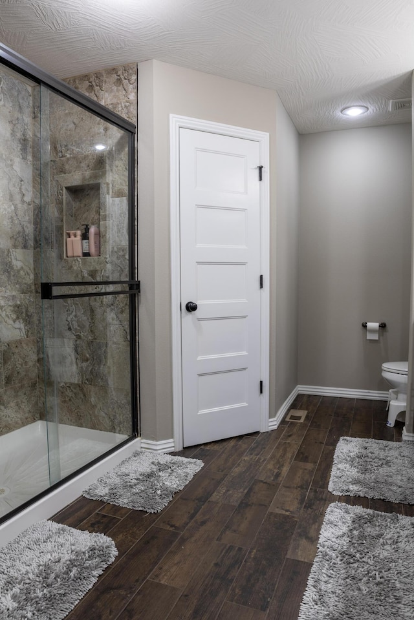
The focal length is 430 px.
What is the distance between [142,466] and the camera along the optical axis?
2.56 metres

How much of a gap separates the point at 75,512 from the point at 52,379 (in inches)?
25.8

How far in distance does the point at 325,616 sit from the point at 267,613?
19 centimetres

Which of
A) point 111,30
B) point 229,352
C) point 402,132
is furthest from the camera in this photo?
point 402,132

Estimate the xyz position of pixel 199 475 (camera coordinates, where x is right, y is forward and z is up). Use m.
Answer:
(-0.04, 2.50, -0.96)

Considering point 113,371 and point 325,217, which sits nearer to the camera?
point 113,371

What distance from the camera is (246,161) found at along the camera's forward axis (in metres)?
3.03

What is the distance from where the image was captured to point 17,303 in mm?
2832

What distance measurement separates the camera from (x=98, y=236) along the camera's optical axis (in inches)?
99.3

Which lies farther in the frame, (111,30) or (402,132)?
(402,132)

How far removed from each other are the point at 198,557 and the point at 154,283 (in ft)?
5.15

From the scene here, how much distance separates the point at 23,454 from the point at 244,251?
6.23ft

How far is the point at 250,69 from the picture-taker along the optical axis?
9.16 ft

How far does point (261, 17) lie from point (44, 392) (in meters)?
2.22

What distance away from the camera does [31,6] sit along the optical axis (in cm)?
212

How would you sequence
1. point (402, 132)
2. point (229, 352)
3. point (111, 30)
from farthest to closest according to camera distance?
point (402, 132) → point (229, 352) → point (111, 30)

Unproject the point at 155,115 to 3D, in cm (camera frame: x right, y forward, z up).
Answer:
(-32, 270, 121)

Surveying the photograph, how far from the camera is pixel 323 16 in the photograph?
223 centimetres

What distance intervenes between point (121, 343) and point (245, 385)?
96 cm

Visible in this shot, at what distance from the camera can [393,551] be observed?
177 centimetres

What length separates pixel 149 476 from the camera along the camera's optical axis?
244 centimetres

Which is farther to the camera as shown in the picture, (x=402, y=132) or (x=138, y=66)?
(x=402, y=132)

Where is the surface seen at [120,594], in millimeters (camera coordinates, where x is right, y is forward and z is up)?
(-312, 1568, -1030)
